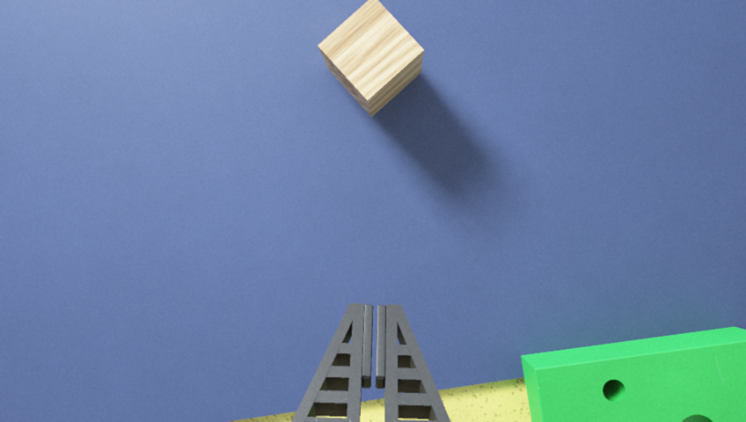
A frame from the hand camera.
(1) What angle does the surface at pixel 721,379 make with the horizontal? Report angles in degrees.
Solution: 0
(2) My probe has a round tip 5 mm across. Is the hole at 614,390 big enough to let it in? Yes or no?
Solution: yes
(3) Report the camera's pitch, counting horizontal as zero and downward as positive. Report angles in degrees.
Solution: 86
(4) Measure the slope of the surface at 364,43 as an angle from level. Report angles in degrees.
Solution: 0
